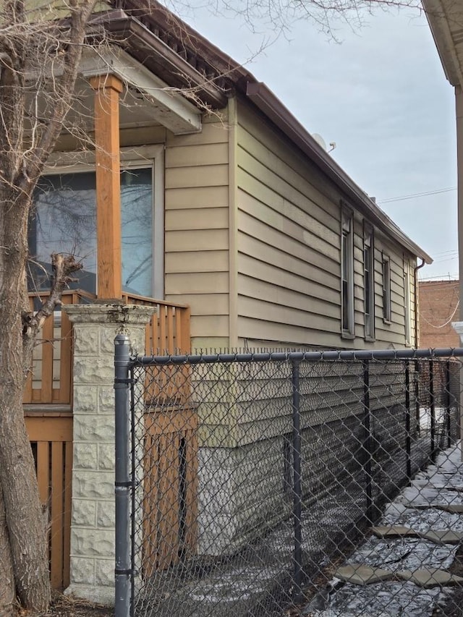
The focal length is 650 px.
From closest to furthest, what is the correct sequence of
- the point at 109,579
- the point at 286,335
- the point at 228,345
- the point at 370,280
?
the point at 109,579, the point at 228,345, the point at 286,335, the point at 370,280

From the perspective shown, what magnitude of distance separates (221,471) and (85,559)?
5.13ft

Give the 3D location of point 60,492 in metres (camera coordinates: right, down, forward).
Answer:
(-1.28, 1.38, 4.90)

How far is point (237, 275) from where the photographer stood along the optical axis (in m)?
6.27

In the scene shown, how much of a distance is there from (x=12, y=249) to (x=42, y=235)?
10.0 feet

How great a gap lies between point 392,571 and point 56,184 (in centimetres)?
502

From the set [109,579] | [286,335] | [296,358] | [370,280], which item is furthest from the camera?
[370,280]

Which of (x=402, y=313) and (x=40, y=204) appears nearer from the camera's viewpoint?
(x=40, y=204)

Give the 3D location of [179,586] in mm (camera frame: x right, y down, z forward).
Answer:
(-323, 1717, 4027)

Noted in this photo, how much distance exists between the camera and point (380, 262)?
13156 mm

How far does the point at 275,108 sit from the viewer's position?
22.1ft

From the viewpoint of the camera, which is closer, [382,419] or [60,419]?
[60,419]

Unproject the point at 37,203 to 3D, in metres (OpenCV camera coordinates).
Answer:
(-2.12, -1.14, 7.12)

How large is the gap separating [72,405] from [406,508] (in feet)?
12.8

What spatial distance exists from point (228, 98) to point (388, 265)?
27.9 feet

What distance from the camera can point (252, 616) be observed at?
3402 mm

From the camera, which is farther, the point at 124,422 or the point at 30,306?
the point at 30,306

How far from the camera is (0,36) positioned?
3.96 meters

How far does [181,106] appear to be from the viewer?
6.02 meters

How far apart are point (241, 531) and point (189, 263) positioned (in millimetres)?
2538

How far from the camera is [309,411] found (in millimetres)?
6379

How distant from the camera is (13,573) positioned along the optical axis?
411 cm

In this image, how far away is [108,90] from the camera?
5.11 metres
